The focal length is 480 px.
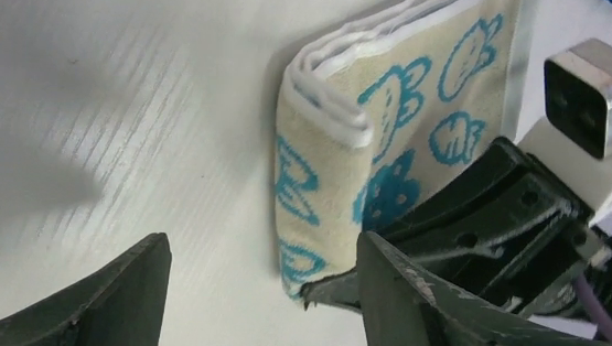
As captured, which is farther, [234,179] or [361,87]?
[361,87]

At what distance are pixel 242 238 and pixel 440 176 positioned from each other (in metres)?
0.154

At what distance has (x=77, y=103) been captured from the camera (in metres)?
0.126

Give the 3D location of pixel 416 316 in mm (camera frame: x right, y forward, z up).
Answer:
(20, 90, -27)

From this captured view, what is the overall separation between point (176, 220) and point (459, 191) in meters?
0.142

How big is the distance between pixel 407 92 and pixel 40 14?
18.0 centimetres

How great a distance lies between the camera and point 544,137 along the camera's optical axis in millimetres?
250

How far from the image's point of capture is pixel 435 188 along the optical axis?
313 mm

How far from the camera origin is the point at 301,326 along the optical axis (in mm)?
311

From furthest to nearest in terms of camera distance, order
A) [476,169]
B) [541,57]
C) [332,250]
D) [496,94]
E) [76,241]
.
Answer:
[541,57] > [496,94] > [476,169] > [332,250] > [76,241]

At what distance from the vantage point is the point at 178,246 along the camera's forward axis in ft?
0.603

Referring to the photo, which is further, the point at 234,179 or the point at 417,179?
the point at 417,179

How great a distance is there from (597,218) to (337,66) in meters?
0.134

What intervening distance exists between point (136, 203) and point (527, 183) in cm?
17.0

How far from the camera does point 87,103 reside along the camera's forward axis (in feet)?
0.422

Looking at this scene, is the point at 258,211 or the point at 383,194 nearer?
the point at 258,211

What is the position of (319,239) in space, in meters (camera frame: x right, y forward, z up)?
(0.005, 0.211, -0.030)

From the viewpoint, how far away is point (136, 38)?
13.2 cm

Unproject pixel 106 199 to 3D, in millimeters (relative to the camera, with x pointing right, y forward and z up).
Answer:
(-64, 148, -9)

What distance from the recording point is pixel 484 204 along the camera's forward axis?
237mm

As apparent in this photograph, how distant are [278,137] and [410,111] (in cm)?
9.5

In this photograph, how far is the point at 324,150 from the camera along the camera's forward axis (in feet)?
0.594

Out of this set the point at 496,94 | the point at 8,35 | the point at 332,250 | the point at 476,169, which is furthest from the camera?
the point at 496,94
